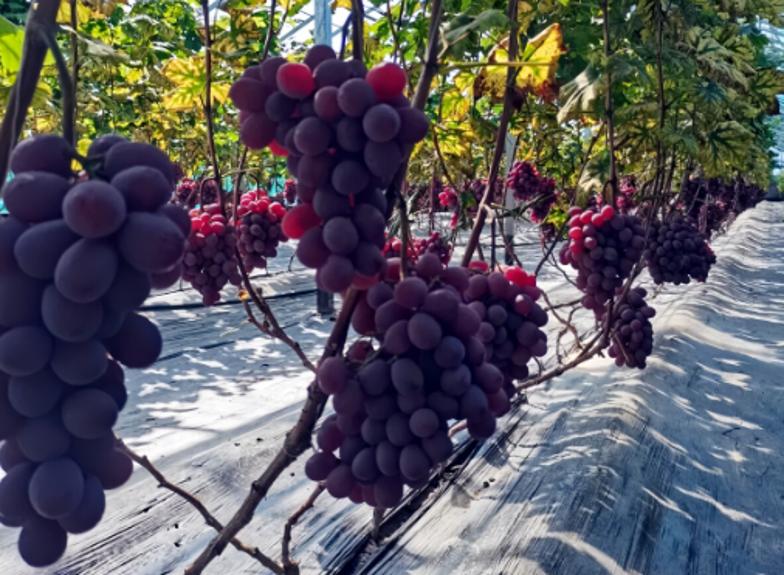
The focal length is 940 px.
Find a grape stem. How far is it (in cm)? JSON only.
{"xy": [64, 86], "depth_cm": 43.5}
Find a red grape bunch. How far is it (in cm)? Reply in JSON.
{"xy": [405, 388], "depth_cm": 58.4}
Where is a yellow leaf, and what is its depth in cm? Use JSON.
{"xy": [527, 73], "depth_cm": 100.4}
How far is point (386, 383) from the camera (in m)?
0.601
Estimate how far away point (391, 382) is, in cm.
60.6
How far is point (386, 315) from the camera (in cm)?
58.6
